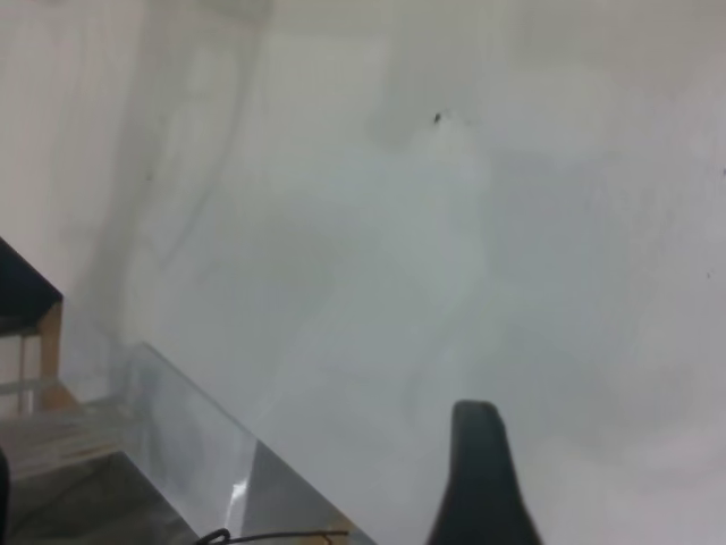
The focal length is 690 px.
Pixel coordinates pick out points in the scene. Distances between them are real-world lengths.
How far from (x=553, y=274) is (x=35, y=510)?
125.6cm

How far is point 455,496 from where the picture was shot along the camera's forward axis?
0.305ft

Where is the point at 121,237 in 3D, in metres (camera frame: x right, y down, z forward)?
(-0.193, -0.033, 0.571)

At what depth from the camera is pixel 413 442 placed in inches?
14.32

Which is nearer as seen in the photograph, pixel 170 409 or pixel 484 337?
pixel 484 337

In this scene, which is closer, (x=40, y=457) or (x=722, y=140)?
(x=722, y=140)

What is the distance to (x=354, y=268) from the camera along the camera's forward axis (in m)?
0.383

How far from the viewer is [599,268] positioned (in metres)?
0.283

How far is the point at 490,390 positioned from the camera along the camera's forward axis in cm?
32.6

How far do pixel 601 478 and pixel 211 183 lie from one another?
31.0 cm

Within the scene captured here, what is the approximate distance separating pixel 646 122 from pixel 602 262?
5.7 cm

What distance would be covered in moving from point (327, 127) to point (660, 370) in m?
0.216

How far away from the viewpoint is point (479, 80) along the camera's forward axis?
315 mm

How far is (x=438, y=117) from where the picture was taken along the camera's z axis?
333mm

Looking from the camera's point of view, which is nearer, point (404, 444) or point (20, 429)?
point (404, 444)

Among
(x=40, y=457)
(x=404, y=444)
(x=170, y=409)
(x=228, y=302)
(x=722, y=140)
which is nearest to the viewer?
(x=722, y=140)

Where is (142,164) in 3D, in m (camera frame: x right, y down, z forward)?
(-0.166, -0.088, 0.536)

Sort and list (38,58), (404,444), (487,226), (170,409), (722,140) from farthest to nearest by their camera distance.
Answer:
(170,409)
(38,58)
(404,444)
(487,226)
(722,140)

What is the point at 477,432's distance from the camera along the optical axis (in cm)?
11.0

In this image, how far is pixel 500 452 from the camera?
0.105 m

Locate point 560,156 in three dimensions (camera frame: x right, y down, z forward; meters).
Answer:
(0.086, -0.051, 0.291)

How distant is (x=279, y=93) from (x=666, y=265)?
245mm

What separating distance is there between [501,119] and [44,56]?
504 mm
